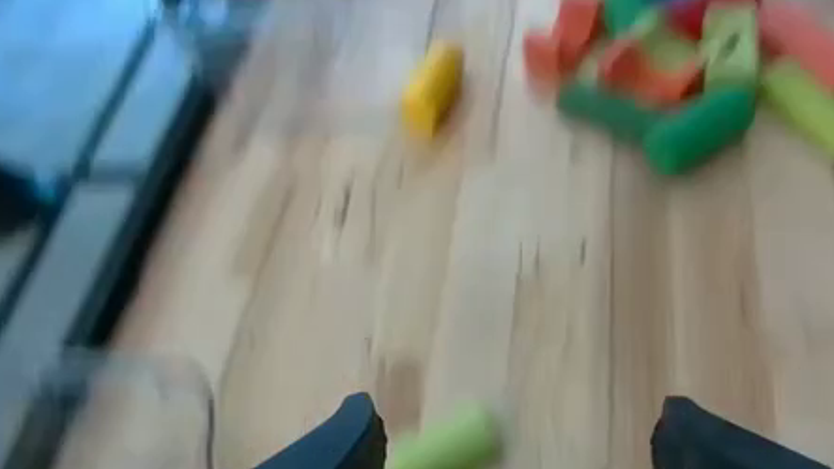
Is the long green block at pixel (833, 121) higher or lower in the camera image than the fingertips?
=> higher
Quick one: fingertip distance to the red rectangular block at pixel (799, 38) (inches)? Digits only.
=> 15.2
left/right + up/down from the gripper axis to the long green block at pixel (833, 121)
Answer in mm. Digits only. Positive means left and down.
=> (-199, -46)
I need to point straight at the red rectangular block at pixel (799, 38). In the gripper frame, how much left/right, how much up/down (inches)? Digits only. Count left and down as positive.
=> (-7.9, -3.7)
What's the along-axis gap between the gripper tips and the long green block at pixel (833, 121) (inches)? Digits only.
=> 10.3
